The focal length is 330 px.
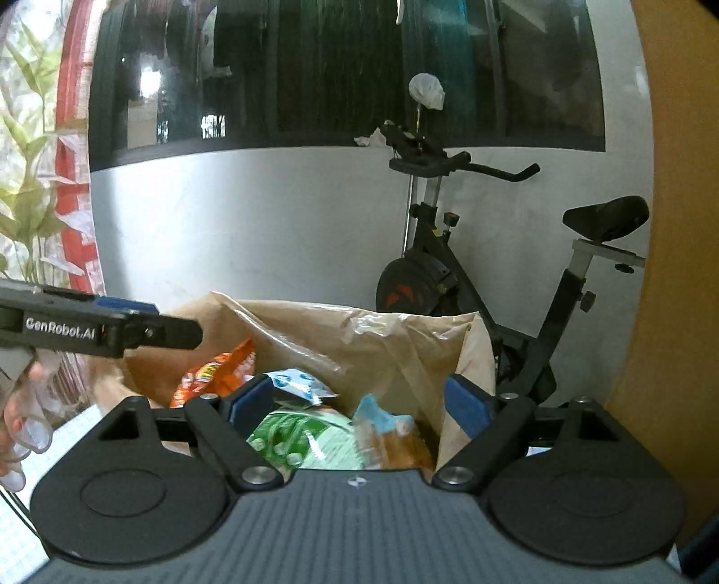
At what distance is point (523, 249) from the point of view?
109.7 cm

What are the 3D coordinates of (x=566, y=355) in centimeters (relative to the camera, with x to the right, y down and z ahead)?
(73.5, 20.7, 99.7)

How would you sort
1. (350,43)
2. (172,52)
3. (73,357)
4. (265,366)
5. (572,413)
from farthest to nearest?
(350,43), (172,52), (73,357), (265,366), (572,413)

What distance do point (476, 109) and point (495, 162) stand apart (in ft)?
1.249

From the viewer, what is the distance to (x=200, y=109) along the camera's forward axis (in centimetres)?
107.4

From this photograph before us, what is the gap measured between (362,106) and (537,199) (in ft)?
3.005

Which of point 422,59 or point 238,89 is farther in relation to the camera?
point 422,59

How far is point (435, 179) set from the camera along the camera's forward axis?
1.057 m

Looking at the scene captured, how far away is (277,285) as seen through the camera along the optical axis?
1312 mm

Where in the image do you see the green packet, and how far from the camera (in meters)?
[305,438], 0.261 meters

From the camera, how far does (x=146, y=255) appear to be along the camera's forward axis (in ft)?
3.291

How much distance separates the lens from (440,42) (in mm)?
1370

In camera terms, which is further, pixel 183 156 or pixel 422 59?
pixel 422 59

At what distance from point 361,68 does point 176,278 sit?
4.182 feet

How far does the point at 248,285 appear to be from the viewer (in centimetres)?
124.9

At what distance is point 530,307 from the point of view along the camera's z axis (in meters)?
1.114

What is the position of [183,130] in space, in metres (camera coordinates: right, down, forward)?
(-0.674, -0.647, 1.061)

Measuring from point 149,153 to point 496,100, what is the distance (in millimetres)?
1390
